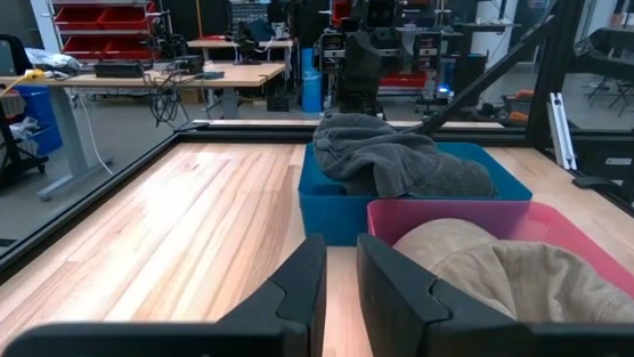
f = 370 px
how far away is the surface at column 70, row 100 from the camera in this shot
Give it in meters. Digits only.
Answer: 2.580
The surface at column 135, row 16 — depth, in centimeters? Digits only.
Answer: 378.2
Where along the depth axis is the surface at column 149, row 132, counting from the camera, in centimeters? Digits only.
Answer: 342.4
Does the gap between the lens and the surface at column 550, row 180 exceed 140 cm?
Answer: No.
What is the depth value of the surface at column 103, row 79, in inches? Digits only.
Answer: 81.5
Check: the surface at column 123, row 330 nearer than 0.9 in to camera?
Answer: No.
